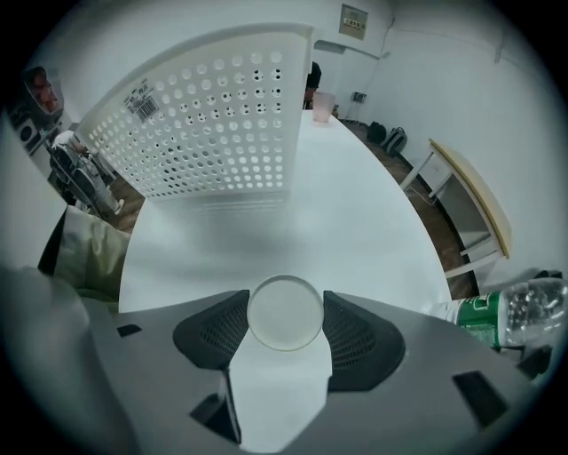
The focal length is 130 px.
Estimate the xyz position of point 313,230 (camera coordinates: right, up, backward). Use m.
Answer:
(0.043, -0.005, -0.202)

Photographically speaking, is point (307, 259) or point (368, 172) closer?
point (307, 259)

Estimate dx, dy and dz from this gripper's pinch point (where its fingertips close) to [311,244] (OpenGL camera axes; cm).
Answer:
(4.4, 2.7, -8.5)

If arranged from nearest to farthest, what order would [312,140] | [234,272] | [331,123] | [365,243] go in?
[234,272], [365,243], [312,140], [331,123]

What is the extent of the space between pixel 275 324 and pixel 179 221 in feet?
0.759

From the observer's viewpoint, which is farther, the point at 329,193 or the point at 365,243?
the point at 329,193

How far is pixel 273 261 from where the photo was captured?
7.07 inches

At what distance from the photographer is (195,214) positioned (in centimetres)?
21.0

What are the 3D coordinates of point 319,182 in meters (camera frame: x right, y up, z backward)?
(0.067, 0.085, -0.247)

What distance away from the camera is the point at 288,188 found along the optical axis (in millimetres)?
234

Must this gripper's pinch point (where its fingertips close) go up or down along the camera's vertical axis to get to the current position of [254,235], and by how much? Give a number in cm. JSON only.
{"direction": "up", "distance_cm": 4.1}

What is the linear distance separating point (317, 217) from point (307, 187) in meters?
0.065

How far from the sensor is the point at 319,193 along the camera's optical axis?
9.24 inches

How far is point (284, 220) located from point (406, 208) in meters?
0.267

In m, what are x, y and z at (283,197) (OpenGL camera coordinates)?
(-0.003, 0.050, -0.227)

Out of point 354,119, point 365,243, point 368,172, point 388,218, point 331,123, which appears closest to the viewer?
point 365,243

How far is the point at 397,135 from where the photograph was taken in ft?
4.840

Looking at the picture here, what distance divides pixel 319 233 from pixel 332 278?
6.8 centimetres

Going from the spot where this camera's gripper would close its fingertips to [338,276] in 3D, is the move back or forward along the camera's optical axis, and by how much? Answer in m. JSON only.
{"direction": "forward", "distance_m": 0.066}

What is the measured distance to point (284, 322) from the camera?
0.278 feet

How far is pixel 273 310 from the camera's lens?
0.088 meters

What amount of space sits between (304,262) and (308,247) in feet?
0.074

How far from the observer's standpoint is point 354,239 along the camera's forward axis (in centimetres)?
19.8

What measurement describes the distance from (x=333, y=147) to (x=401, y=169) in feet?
7.602

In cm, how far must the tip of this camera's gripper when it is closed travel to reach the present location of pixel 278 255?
7.8

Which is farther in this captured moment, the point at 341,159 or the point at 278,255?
the point at 341,159

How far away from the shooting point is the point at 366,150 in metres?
0.314
